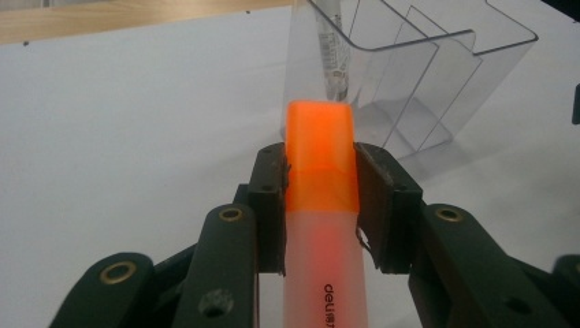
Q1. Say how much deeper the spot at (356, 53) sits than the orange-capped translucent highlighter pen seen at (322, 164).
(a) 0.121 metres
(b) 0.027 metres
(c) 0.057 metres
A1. b

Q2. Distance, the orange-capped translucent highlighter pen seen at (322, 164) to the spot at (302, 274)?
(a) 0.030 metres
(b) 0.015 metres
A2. a

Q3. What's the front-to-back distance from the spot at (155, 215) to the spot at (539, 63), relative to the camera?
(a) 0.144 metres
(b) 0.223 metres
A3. a

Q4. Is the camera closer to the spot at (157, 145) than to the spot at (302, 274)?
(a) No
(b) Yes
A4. a

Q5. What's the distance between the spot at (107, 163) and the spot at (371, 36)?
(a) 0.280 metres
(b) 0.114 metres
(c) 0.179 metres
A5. c

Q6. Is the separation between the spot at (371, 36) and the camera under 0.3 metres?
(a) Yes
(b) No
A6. a

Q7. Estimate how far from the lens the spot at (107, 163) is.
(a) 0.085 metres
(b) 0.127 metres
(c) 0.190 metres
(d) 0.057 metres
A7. c

